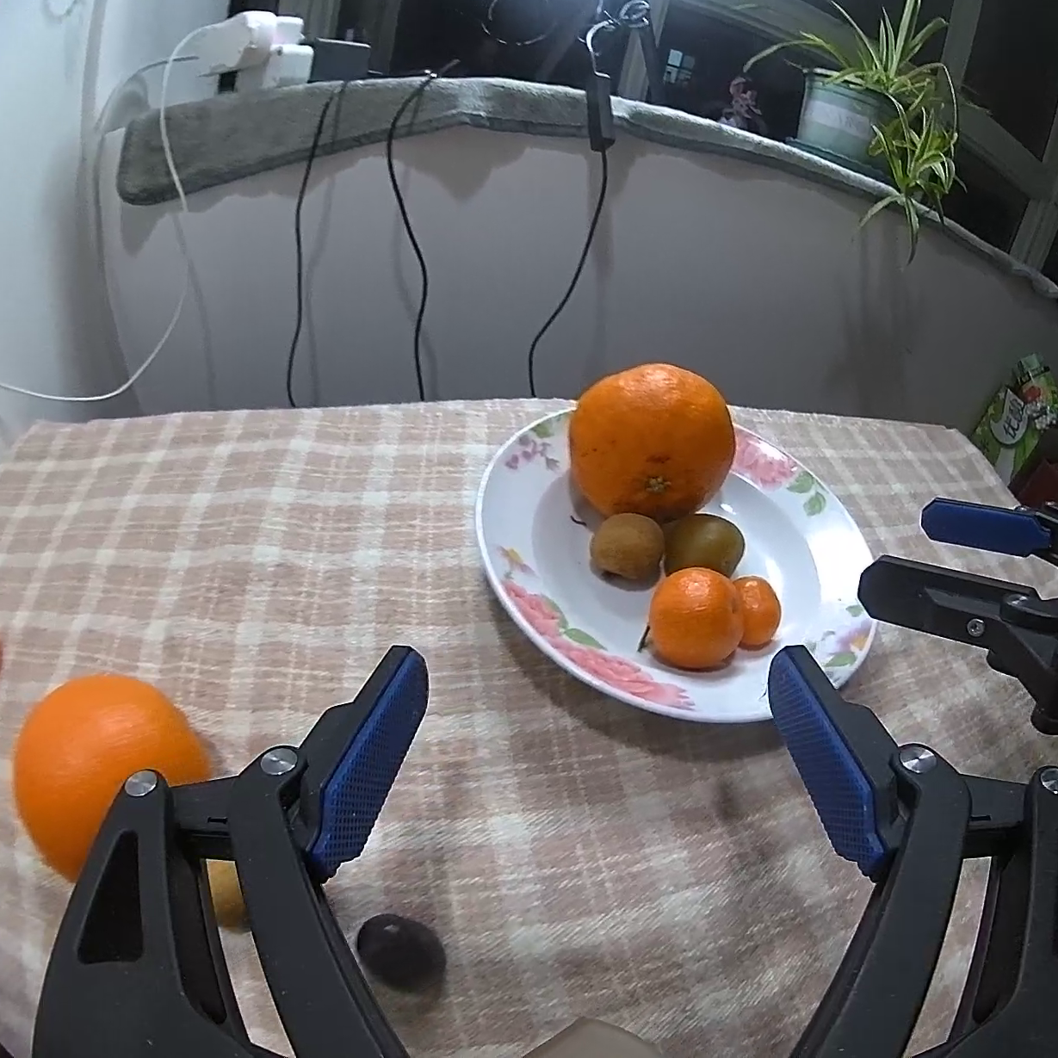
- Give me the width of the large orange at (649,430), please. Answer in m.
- 0.071 meters
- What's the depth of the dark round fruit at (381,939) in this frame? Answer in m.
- 0.096 meters
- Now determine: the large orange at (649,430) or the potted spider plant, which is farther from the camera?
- the potted spider plant
